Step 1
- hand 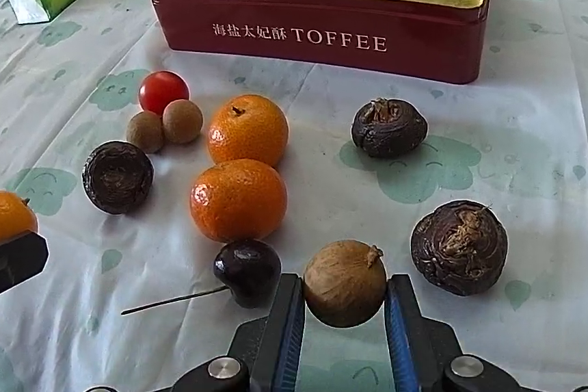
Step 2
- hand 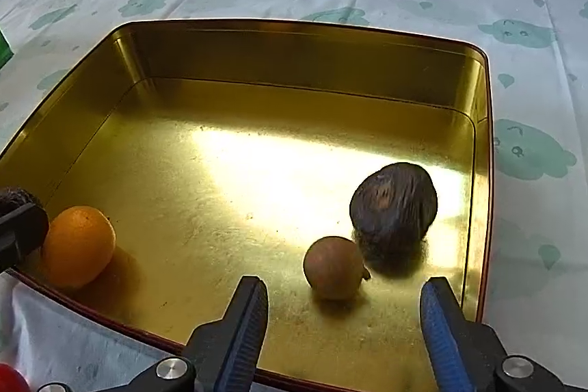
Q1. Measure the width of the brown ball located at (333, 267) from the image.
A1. 0.9in.

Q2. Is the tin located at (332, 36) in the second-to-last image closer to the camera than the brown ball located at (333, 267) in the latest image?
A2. No.

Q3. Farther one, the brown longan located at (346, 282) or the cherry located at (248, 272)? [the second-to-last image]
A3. The cherry.

